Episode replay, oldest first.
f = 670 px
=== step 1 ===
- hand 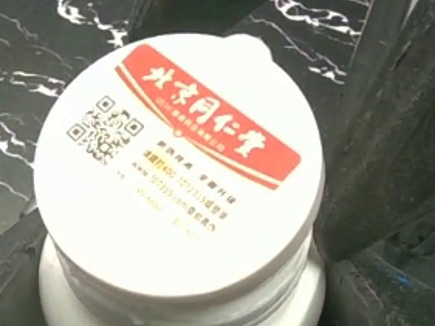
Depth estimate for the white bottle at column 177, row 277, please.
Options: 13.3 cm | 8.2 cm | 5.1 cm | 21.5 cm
8.2 cm
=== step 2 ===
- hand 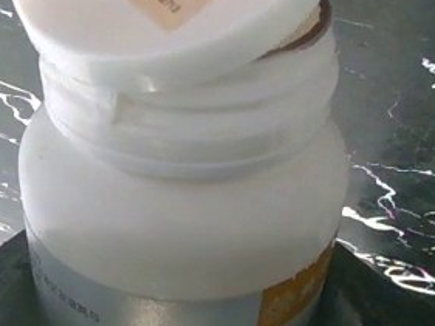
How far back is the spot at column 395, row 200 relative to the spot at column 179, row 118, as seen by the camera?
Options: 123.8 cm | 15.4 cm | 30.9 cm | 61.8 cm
15.4 cm
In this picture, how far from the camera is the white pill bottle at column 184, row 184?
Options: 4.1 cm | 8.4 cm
8.4 cm
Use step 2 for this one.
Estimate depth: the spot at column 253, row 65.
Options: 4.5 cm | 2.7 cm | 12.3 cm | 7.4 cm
7.4 cm
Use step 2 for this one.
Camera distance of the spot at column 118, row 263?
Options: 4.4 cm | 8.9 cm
8.9 cm
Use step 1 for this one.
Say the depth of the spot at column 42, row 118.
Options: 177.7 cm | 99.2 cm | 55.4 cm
55.4 cm
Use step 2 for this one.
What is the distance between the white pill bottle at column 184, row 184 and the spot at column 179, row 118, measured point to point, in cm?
1.0 cm
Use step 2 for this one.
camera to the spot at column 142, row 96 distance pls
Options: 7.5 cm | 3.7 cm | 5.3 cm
7.5 cm
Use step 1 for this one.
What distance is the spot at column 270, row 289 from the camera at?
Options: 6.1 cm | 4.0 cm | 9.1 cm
9.1 cm
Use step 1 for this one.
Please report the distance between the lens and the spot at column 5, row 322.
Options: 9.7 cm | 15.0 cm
9.7 cm
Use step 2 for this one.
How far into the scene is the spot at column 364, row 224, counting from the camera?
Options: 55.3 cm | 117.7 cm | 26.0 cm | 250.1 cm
26.0 cm
